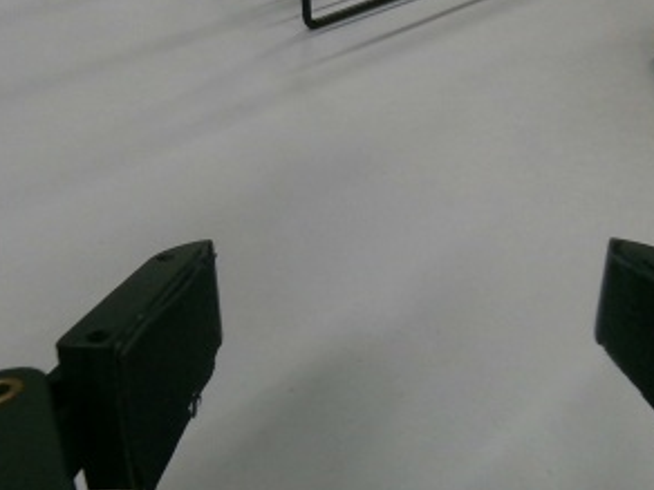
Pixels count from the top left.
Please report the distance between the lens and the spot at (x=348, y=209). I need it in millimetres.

Around 178 millimetres.

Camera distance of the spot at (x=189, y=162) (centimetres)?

Its depth is about 19 centimetres.

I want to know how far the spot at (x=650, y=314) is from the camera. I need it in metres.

It's roughly 0.08 metres from the lens.

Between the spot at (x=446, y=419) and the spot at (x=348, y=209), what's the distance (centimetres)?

Around 8 centimetres, point to point.

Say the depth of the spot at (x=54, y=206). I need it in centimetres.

About 18 centimetres.

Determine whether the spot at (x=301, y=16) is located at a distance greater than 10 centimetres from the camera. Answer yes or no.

Yes

